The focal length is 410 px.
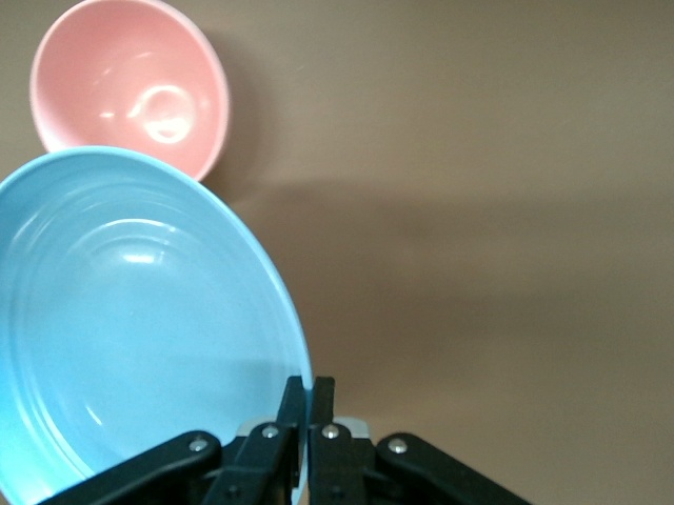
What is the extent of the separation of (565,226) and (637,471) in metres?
0.240

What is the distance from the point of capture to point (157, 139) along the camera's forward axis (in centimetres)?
31.5

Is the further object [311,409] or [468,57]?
[468,57]

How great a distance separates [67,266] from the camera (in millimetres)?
198

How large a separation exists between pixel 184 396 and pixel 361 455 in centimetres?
11.8

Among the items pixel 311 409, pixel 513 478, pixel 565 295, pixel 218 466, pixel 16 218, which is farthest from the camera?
pixel 513 478

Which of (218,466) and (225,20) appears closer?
(218,466)

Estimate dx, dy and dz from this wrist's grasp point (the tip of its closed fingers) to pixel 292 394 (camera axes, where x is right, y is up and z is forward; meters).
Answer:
(-0.006, 0.010, -0.020)

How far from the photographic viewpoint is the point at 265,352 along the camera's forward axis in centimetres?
18.3

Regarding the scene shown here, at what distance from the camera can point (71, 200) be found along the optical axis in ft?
0.610

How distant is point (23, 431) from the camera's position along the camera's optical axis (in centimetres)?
20.4

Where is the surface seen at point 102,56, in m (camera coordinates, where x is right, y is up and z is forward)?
(-0.170, 0.142, 0.289)

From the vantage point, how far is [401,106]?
0.311 m

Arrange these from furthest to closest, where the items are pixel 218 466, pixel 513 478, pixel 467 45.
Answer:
1. pixel 513 478
2. pixel 467 45
3. pixel 218 466

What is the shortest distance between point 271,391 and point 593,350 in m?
0.293

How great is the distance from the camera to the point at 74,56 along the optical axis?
0.280m

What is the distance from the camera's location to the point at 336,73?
0.309 m

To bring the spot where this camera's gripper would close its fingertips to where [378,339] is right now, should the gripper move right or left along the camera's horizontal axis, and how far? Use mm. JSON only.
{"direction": "right", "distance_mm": 44}

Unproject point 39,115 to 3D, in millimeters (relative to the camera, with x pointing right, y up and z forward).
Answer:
(-206, 95, 276)

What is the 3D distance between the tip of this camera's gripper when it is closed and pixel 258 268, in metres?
0.060

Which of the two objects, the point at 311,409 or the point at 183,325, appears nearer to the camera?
the point at 311,409

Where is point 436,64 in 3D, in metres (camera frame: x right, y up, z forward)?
(0.072, 0.142, 0.303)

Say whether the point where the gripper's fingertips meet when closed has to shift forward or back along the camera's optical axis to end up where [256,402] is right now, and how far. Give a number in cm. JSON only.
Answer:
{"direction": "forward", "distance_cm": 2.1}

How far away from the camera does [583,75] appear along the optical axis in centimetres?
29.8

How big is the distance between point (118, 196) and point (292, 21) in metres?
0.202

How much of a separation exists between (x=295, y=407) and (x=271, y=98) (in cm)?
25.3

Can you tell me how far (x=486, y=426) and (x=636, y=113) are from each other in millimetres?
283
